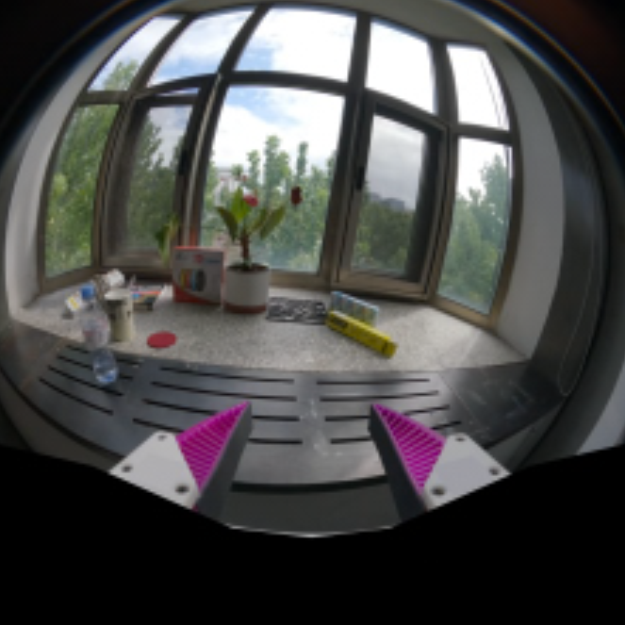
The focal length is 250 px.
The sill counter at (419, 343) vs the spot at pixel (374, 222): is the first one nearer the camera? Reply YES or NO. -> YES
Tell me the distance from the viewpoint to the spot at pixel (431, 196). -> Approx. 115.0 centimeters
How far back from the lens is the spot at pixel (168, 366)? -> Approx. 50.5 centimeters
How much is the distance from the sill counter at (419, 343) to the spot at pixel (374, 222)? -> Approx. 67.1 centimeters
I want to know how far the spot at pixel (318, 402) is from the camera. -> Approx. 49.2 centimeters
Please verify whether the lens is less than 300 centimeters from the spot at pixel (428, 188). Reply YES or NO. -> YES
